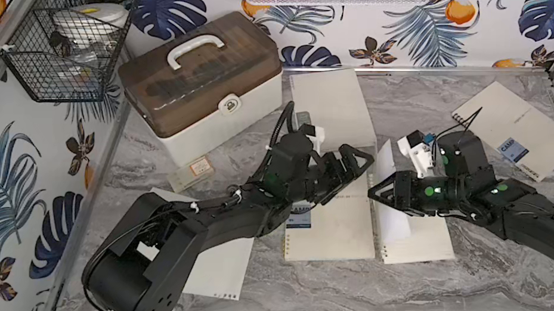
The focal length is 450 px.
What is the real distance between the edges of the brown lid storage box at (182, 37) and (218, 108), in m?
0.184
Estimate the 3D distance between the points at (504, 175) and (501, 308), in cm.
30.6
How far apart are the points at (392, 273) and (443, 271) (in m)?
0.104
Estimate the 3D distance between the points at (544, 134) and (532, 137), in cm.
3.7
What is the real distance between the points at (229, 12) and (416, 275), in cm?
72.0
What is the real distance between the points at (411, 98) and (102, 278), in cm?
87.5
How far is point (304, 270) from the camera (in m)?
0.894
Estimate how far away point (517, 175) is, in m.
1.031
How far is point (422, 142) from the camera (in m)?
0.797
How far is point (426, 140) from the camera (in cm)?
80.2
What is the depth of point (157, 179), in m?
1.026
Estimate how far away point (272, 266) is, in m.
0.896
